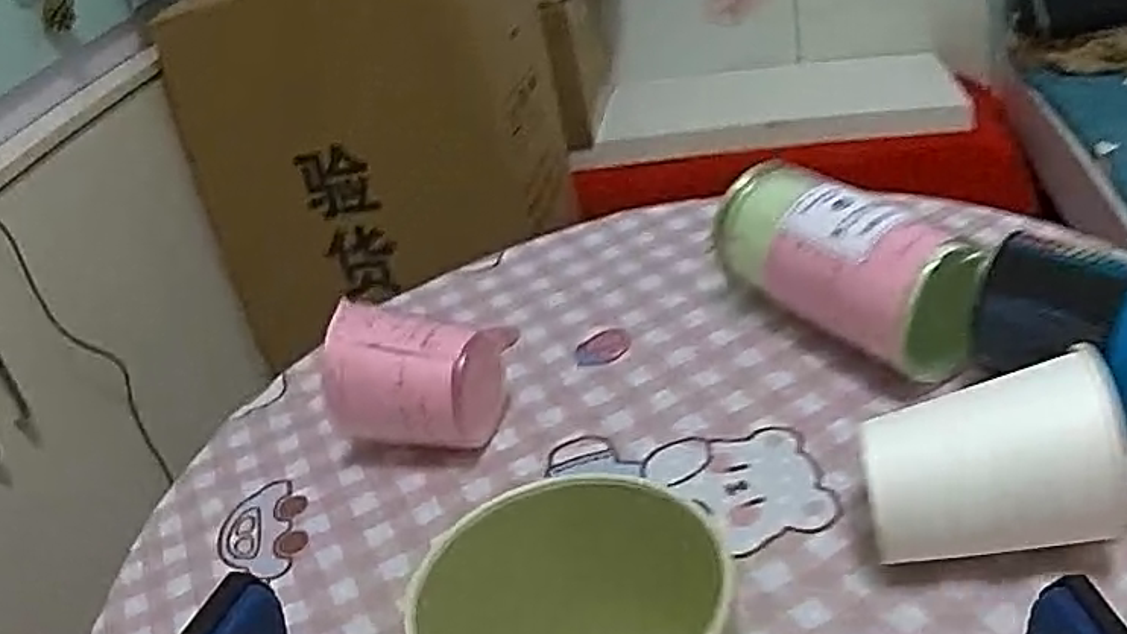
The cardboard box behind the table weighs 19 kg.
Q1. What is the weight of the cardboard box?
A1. The cardboard box weighs 19 kg.

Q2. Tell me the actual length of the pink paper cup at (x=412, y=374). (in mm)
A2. Around 87 mm long.

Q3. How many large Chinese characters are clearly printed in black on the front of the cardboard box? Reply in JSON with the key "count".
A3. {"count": 2}

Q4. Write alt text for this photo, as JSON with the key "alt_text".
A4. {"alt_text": "Cups and a pink and green cylindrical container on a round table with a checked cloth, with a cardboard box behind"}

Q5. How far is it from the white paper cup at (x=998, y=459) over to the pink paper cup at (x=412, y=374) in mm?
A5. Approximately 245 mm.

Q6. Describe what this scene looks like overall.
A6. A round table with a pink and white checked, cartoon-patterned cover holds several items, including cups lying on their sides and a pink and green cylinder. A green-lined, open container is at the front, between two dark blue gripper tips. Behind the table are a brown cardboard box and something red with a white object on top.

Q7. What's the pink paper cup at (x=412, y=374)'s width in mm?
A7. roughly 62 mm

